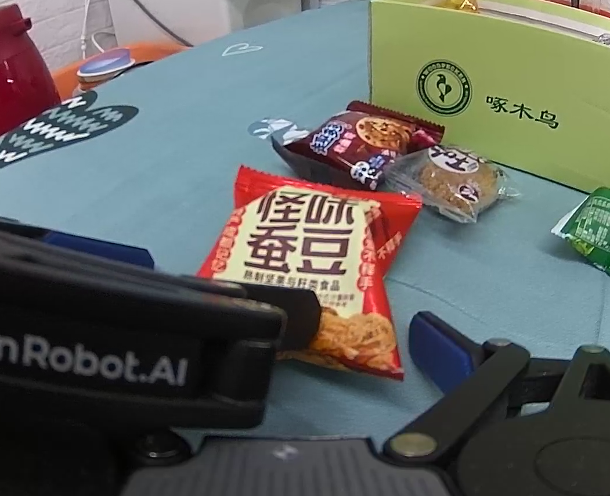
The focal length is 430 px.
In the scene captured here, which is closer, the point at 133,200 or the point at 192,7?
the point at 133,200

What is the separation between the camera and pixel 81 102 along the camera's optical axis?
379mm

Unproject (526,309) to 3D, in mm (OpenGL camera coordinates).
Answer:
(95, -28, -169)

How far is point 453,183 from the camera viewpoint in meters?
0.19

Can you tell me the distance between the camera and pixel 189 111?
33.6 cm

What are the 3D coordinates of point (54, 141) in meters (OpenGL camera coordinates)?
(-0.214, 0.088, -0.318)

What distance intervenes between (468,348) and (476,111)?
0.19 m

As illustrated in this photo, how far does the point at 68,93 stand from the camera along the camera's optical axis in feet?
2.20

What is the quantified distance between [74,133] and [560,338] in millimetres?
375

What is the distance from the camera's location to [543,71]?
7.91 inches

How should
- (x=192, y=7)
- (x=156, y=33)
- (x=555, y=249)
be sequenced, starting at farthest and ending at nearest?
1. (x=156, y=33)
2. (x=192, y=7)
3. (x=555, y=249)

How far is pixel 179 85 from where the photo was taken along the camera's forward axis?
0.39 m

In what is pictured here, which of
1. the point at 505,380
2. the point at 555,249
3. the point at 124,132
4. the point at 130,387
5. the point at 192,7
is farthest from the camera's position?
the point at 192,7

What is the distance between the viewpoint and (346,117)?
0.817 feet

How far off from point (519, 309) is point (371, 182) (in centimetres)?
9.4

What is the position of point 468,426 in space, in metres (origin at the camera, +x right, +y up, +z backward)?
(0.027, -0.030, -0.064)

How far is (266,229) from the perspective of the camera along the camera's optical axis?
6.58 inches

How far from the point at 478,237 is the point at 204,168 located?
0.551 ft

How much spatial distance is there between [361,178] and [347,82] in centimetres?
18.9

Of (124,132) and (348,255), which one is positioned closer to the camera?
(348,255)

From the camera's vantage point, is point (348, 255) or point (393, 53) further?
point (393, 53)

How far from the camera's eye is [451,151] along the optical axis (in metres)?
0.20

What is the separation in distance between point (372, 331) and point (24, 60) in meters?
0.56
